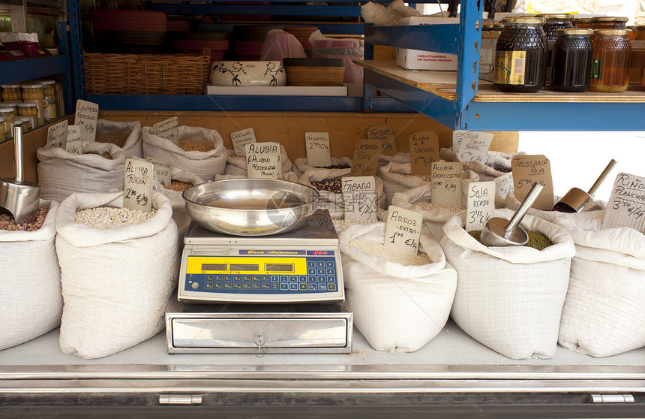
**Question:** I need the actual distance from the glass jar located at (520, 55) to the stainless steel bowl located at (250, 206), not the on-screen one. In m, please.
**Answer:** approximately 0.741 m

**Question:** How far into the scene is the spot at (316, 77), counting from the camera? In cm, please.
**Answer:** approximately 324.8 cm

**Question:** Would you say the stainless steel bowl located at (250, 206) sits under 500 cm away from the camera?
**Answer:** yes

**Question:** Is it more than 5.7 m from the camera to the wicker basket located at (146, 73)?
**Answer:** no

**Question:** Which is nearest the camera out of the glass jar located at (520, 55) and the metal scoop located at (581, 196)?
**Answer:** the glass jar

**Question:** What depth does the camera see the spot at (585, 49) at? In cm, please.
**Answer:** approximately 190.4 cm

